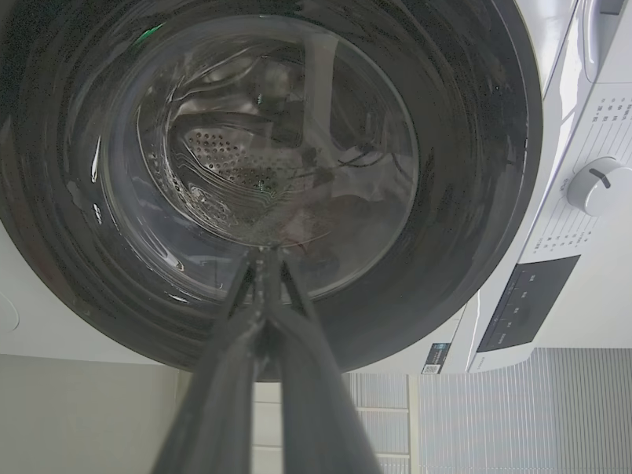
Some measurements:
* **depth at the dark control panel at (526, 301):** 0.503m
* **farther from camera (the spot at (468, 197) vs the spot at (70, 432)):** the spot at (70, 432)
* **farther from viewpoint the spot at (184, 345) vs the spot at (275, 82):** the spot at (184, 345)
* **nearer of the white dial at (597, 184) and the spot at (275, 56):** the spot at (275, 56)
